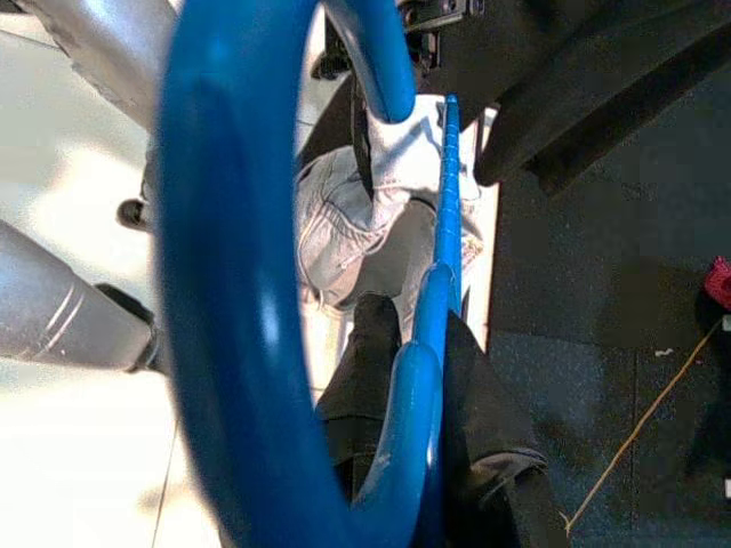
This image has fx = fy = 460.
[request] Please identify which of the surface at <306, 424> and the surface at <39, 199> is nearest the camera.
[reply] the surface at <306, 424>
[request] closest to cam between the surface at <335, 500> and the surface at <102, 184>?
[reply] the surface at <335, 500>
[request] Determine whether the surface at <504, 343> is positioned farther from the camera than the surface at <367, 383>. Yes or no?
[reply] yes
[request] Distance, the surface at <367, 383> to the surface at <39, 199>?
[reply] 34 inches
[request] How far do you reckon the surface at <102, 184> is from the surface at <250, 399>?
[reply] 33 inches
